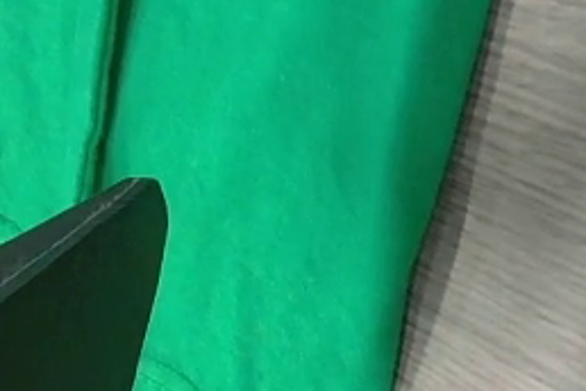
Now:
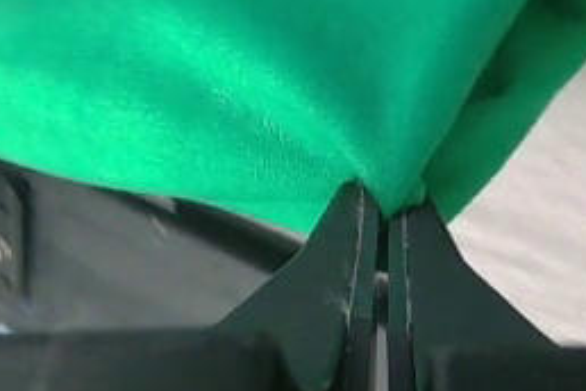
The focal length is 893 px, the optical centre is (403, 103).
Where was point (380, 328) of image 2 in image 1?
on the gripper
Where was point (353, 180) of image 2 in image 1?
moved
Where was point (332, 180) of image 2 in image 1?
moved
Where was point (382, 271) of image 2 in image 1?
on the gripper
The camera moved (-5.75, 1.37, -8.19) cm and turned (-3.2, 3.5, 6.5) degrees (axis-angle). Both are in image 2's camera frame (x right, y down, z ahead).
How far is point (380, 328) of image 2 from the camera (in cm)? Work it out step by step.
Match in image 1: it moves with the camera, so can't triangulate
Depth ≈ 8.9 cm
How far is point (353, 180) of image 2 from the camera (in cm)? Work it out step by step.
Match in image 1: it moved, so can't triangulate
Depth ≈ 14.3 cm
